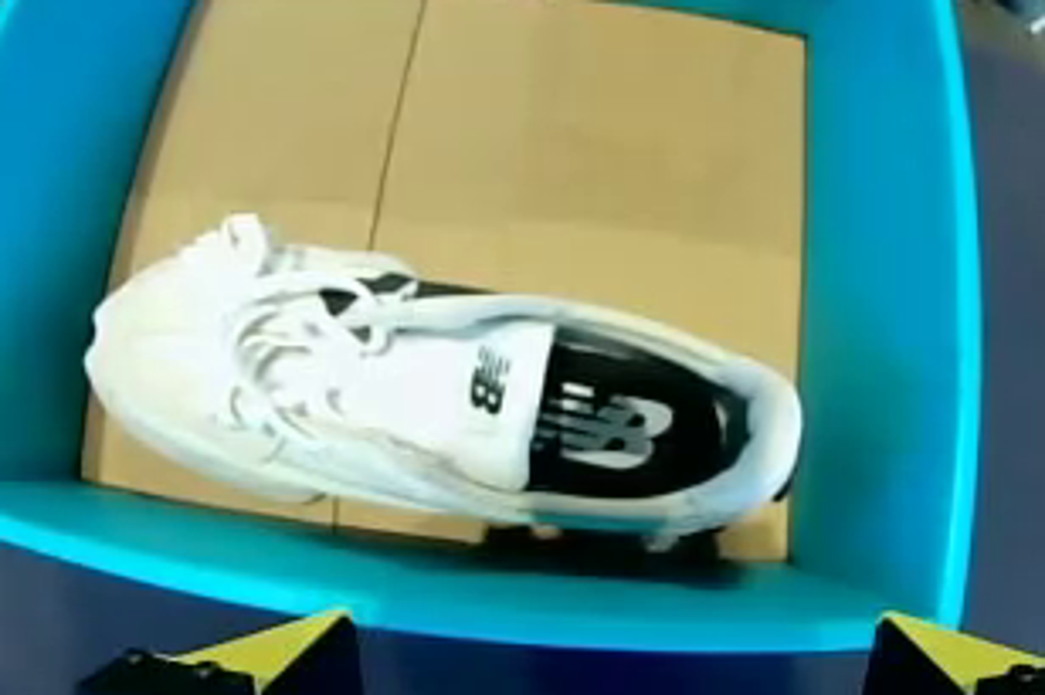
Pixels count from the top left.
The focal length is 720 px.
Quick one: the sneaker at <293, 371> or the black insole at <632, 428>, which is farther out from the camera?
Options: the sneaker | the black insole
the black insole

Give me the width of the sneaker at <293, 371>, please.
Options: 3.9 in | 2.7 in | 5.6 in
2.7 in

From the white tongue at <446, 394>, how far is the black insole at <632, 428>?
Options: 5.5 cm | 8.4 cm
8.4 cm

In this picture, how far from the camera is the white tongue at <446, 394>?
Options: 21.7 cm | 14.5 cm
21.7 cm

